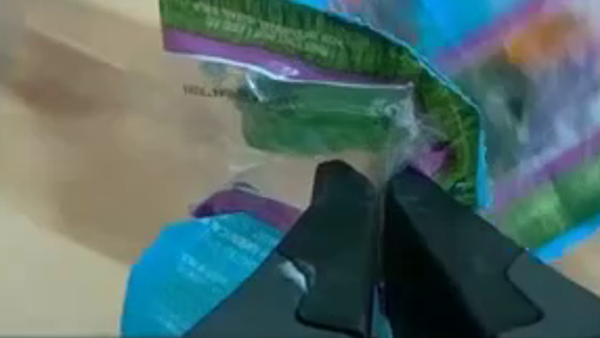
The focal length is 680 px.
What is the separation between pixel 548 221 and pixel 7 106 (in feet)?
0.46

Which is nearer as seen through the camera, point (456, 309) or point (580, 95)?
point (456, 309)

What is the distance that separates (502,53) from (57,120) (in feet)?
0.37

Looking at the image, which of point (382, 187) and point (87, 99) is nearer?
point (382, 187)

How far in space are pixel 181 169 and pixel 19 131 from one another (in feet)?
0.14

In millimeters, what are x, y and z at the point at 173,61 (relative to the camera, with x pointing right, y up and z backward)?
(-33, 28, -178)

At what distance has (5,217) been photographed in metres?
0.18

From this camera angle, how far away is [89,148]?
0.18 meters

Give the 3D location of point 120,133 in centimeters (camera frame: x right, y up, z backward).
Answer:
(-4.6, 1.0, -17.7)

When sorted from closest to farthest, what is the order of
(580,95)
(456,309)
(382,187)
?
1. (456,309)
2. (382,187)
3. (580,95)

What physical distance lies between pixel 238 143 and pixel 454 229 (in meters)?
0.10

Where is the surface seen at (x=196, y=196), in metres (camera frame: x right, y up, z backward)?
(-0.026, -0.006, -0.176)

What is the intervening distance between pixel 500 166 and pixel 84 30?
0.11m

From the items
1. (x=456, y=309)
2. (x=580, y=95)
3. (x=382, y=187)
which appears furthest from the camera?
(x=580, y=95)

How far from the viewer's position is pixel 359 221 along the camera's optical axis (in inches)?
3.28

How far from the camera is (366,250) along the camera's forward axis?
0.250 ft

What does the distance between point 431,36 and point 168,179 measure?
7.5 cm

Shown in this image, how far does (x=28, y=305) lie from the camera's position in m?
0.17

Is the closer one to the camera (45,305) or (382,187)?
(382,187)

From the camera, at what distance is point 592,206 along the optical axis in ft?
0.54

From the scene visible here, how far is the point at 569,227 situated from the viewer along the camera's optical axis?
16.4cm

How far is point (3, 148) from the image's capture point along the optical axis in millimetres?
177

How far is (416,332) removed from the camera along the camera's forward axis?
85 mm
